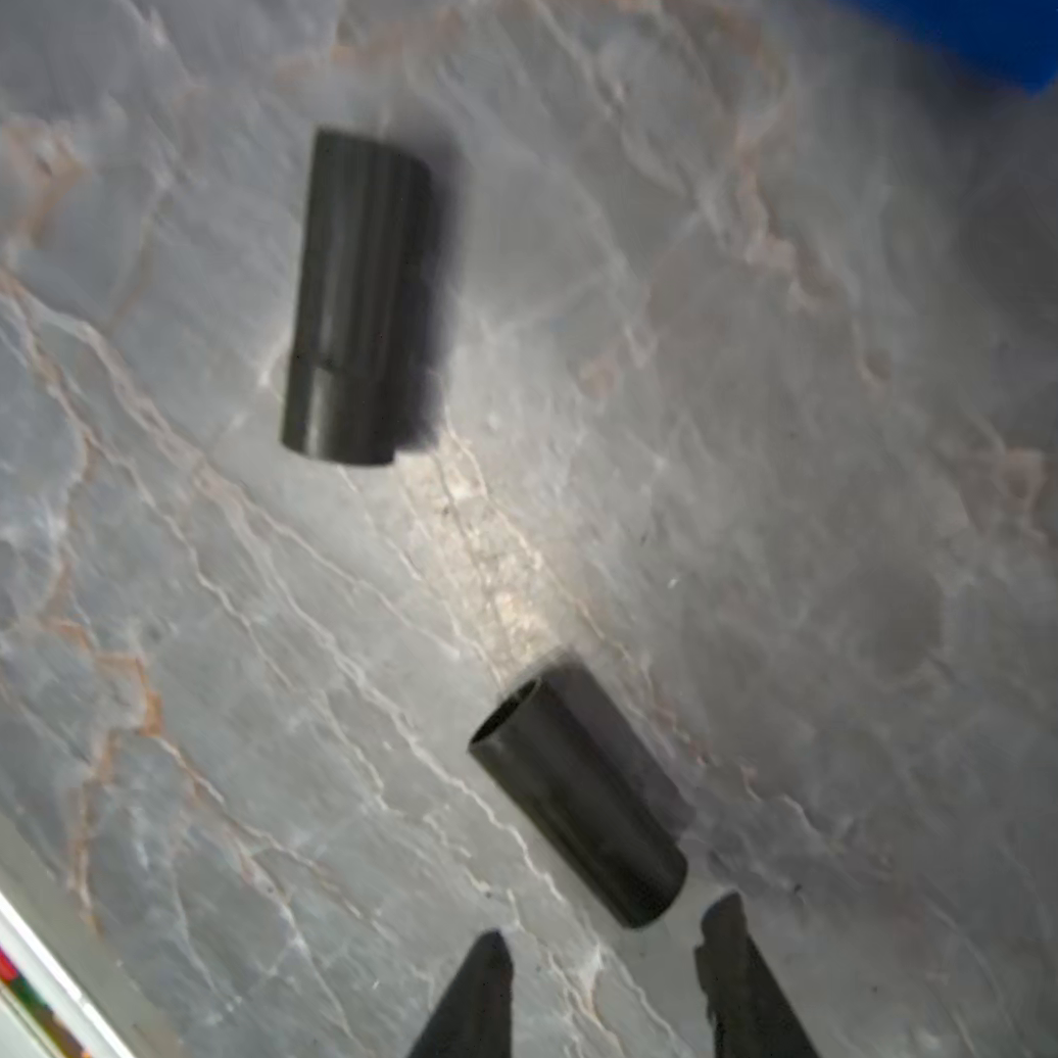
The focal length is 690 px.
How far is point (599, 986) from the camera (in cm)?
11.5
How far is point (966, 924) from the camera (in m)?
0.101
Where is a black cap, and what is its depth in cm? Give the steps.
Pixel: (579, 802)
Edge pixels: (548, 838), (622, 771)
Size in pixels = sqrt((622 - 548)**2 + (838 - 771)**2) = 100 px
True size ~ 1.4 cm
Distance = focal length * true size / size in pixels = 690 * 1.4 / 100 = 9.7 cm
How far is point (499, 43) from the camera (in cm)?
8.0
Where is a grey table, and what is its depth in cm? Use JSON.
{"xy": [998, 521], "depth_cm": 8.6}
